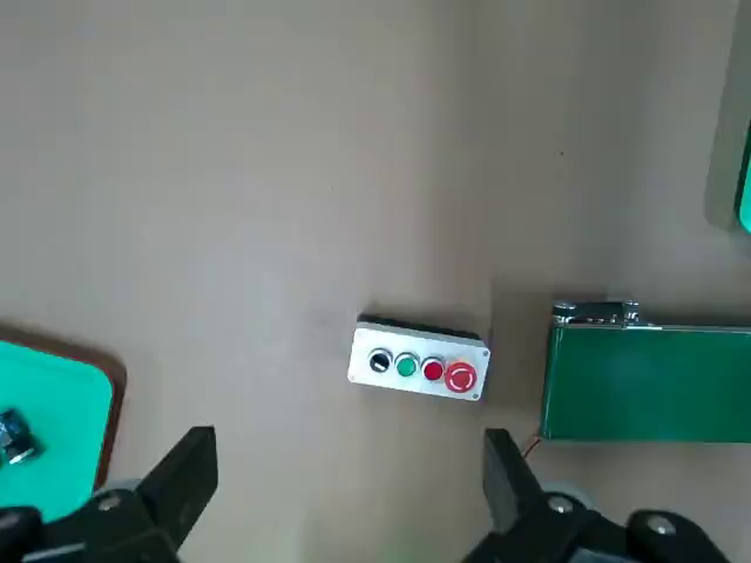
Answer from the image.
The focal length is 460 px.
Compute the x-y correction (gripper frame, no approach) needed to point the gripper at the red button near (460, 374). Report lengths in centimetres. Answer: 10.2 to the right / 10.3 down
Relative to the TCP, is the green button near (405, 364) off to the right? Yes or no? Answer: yes
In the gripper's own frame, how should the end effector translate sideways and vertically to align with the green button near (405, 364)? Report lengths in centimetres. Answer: 3.6 to the right / 9.2 down
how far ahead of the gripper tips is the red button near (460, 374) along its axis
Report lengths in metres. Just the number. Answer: 0.386
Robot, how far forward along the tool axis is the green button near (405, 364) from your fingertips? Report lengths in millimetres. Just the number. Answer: 392
